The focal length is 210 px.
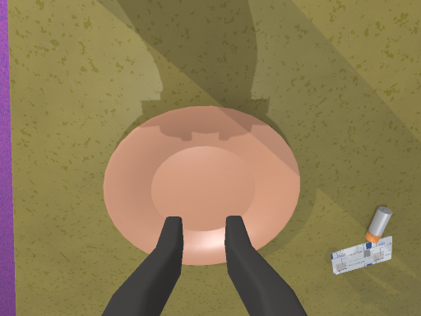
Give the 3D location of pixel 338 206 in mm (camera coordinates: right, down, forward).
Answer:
(159, 60, 264)

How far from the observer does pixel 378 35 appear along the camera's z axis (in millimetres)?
178

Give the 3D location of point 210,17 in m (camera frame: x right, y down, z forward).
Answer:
(0.000, -0.109, 0.165)

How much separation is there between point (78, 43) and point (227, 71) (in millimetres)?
121

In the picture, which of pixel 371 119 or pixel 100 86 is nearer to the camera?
pixel 100 86

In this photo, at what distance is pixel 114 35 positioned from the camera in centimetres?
16.6

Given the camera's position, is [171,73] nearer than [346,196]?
Yes

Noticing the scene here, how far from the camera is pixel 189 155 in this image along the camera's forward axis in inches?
8.42

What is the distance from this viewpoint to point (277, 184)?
8.95 inches

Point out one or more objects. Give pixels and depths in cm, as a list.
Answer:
- battery [378,224]: 26.6 cm
- plate [202,180]: 22.9 cm
- card [362,255]: 31.0 cm

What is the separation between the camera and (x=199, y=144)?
208 millimetres

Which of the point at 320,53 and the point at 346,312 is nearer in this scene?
the point at 320,53

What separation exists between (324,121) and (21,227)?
35.7 cm

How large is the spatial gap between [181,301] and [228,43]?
14.39 inches

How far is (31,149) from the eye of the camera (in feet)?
0.673

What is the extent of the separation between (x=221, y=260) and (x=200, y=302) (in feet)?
0.422

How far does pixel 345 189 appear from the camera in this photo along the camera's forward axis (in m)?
0.252

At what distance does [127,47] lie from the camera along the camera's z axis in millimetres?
171
